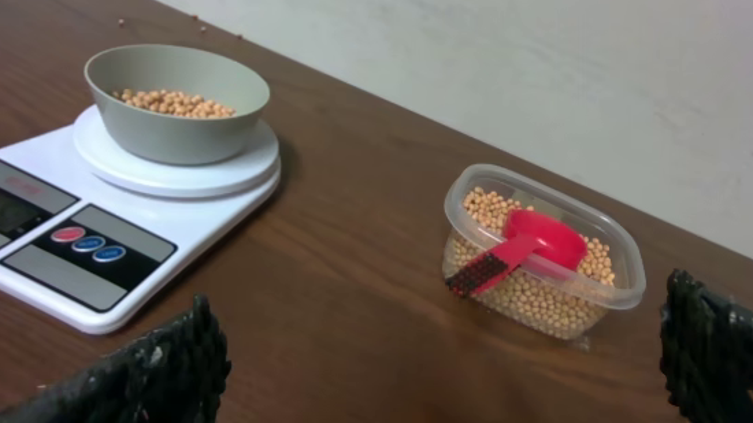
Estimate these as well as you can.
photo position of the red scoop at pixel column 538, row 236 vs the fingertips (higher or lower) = higher
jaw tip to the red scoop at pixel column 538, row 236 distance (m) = 0.246
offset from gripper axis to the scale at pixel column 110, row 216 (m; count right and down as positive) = [-0.202, 0.069]
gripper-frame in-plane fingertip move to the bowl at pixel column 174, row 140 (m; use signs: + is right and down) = [-0.168, 0.029]
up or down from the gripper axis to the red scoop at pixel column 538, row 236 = down
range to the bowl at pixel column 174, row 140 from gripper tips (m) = 0.262
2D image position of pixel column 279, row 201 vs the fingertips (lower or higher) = higher
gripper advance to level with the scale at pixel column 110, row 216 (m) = 0.168
